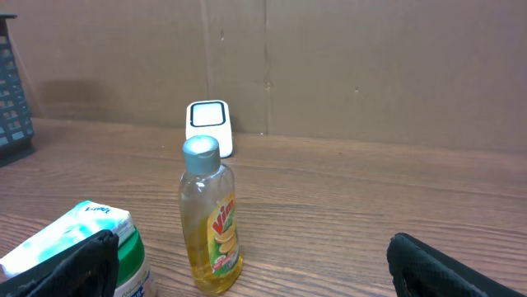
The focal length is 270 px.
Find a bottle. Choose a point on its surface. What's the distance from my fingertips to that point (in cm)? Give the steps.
Where the fingertips would meet: at (260, 245), depth ≈ 9.5 cm
Bottle: at (207, 199), depth ≈ 23.3 cm
Ahead = object depth - fingertip depth = 23.3 - 9.5 = 13.8 cm
Right of the fingertips ≈ -4.6 cm
Down from the fingertips ≈ 1.0 cm
Straight-line distance = √(ahead² + right² + down²) = √(13.8² + (-4.6)² + 1.0²) = 14.6 cm
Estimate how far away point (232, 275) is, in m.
0.280
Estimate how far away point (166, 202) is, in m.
0.421
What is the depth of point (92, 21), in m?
0.659
